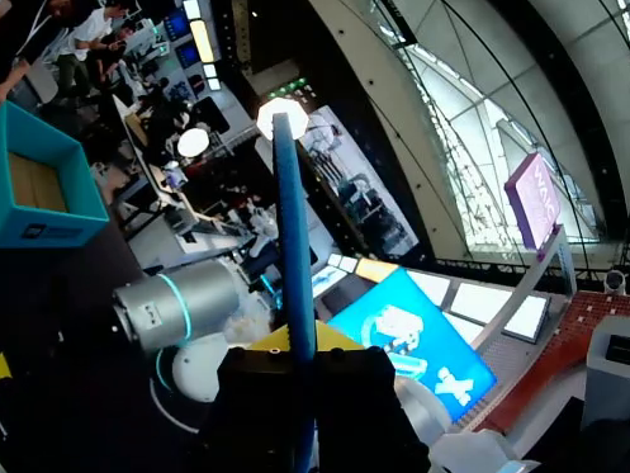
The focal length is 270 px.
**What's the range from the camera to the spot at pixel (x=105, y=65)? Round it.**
181 centimetres

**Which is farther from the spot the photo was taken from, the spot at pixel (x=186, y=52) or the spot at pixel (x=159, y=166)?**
The spot at pixel (x=186, y=52)

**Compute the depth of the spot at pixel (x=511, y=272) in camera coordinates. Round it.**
388 centimetres

